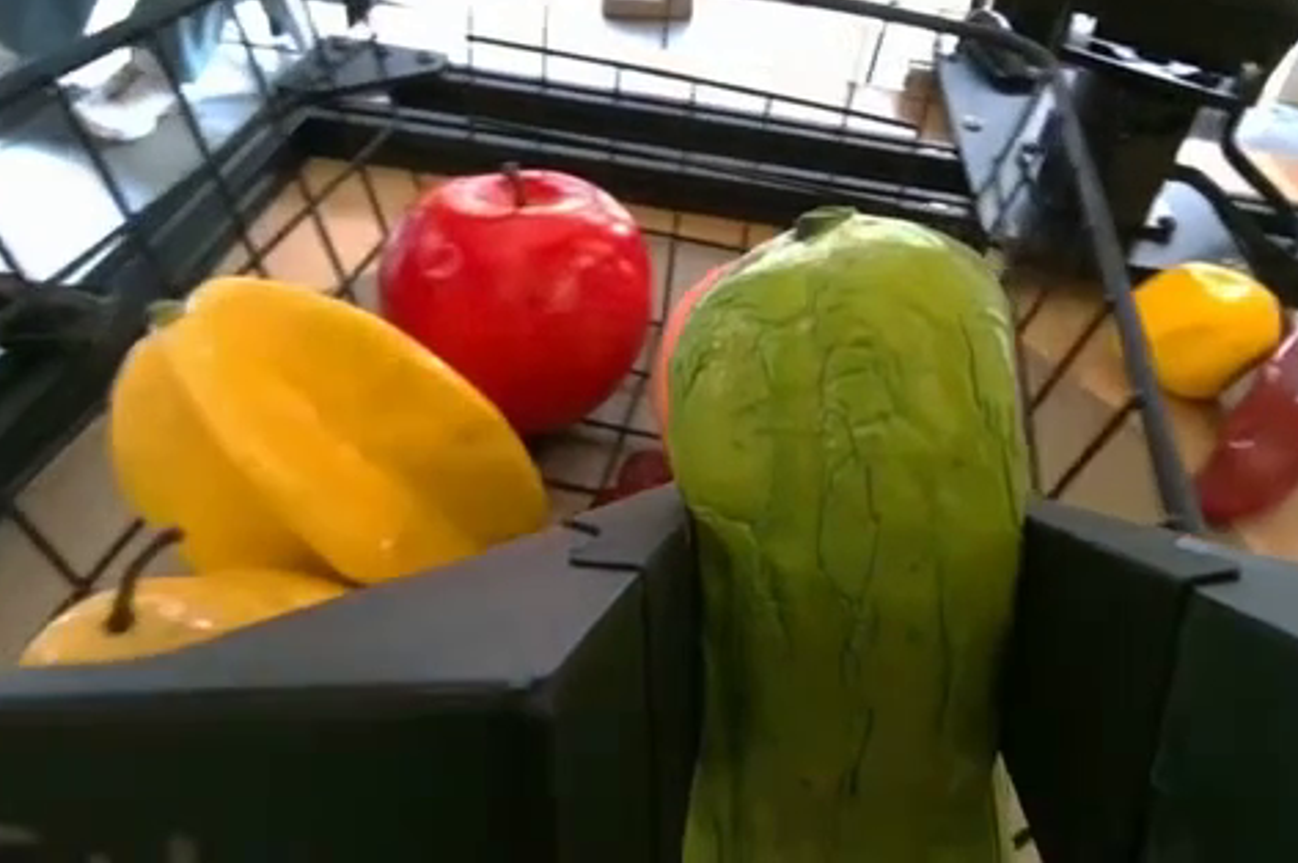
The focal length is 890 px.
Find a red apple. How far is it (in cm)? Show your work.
Position in the image: (515, 276)
Edges: (427, 196), (630, 369)
Size in pixels = sqrt((630 - 427)^2 + (369 - 196)^2) = 267 px
Real size: about 7.8 cm
Distance = focal length * real size / size in pixels = 890 * 7.8 / 267 = 26.0 cm
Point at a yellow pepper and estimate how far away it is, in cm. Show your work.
Position in the image: (1211, 311)
Edges: (1193, 263), (1231, 378)
Size in pixels = sqrt((1231 - 1193)^2 + (378 - 263)^2) = 121 px
Real size: about 4.6 cm
Distance = focal length * real size / size in pixels = 890 * 4.6 / 121 = 33.8 cm
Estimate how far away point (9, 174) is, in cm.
168.1
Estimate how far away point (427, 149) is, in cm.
39.5
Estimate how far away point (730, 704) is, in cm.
9.2
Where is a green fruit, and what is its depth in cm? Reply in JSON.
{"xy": [845, 441], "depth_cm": 8.5}
